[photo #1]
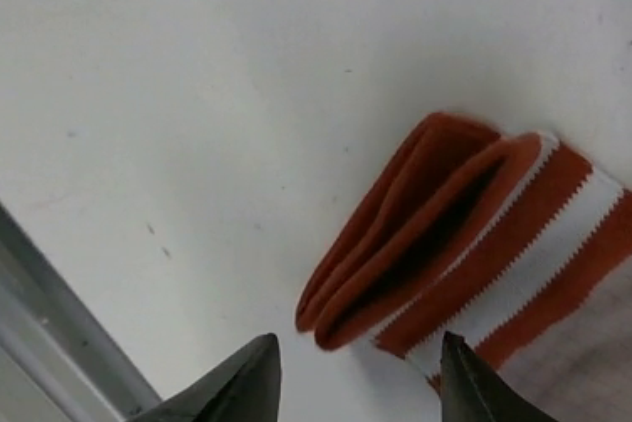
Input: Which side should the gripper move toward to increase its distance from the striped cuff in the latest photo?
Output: left
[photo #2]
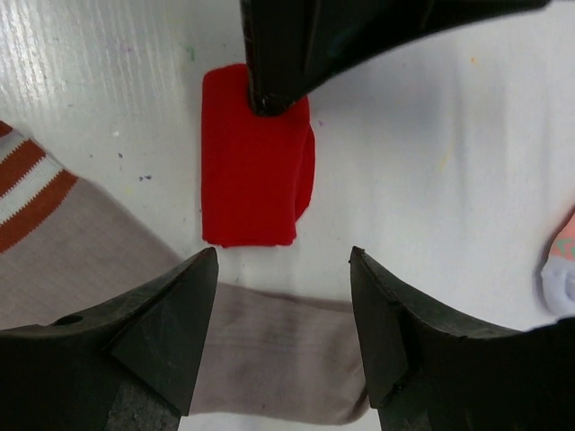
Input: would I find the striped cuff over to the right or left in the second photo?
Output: left
